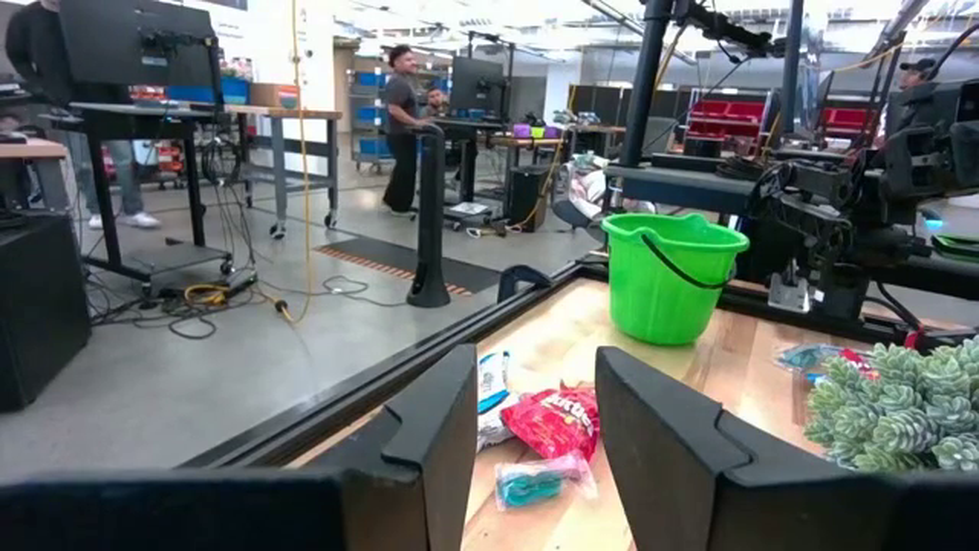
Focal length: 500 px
Operator: between the bucket seen at column 670, row 251 and the red candy packet which is further from camera
Robot: bucket
Operator: Hey, how wide's the bucket seen at column 670, row 251? I need it in inches. Digits only.
Robot: 5.0
Operator: How far is the red candy packet seen at column 552, row 420 away from the bucket seen at column 670, row 251? I need it in inches. Digits only.
Robot: 9.4
